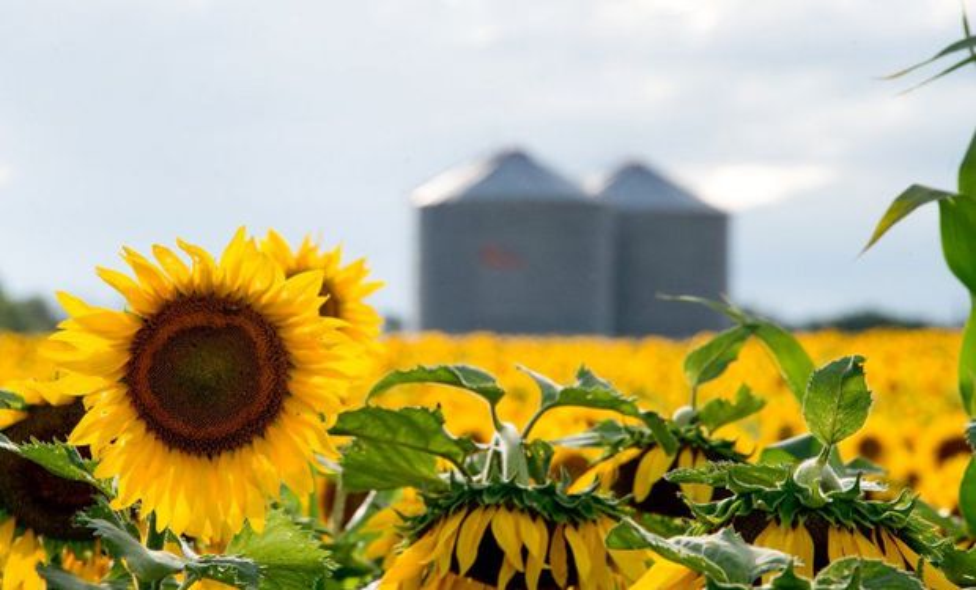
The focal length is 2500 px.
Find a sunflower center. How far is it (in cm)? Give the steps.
Pixel: (207, 375)
Edge pixels: (126, 372), (287, 378)
Span in pixels = sqrt((287 - 126)^2 + (378 - 372)^2) = 161 px
Actual span ≈ 13.1 cm
Depth = focal length * actual span / span in pixels = 2500 * 13.1 / 161 = 203.4 cm
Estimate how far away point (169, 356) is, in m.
2.031
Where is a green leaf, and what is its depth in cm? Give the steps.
Pixel: (770, 342)
Edge pixels: (682, 296), (809, 375)
Span in pixels = sqrt((809 - 682)^2 + (375 - 296)^2) = 150 px
Actual span ≈ 13.8 cm
Depth = focal length * actual span / span in pixels = 2500 * 13.8 / 150 = 230.0 cm
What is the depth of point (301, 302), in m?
2.013
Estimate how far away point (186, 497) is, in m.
2.033
